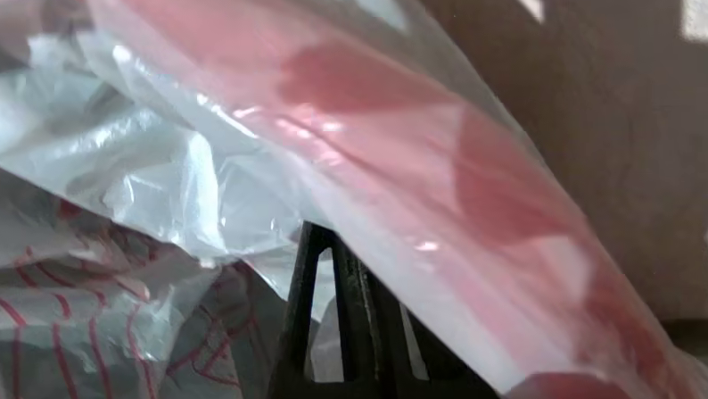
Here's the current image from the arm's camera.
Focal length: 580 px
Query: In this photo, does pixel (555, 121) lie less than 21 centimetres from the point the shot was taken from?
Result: No
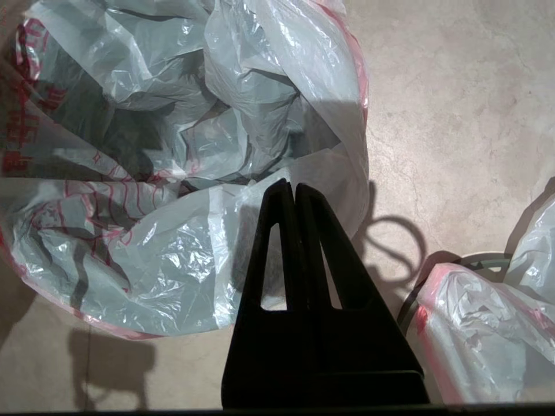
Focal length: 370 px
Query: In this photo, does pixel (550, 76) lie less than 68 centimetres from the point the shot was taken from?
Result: Yes
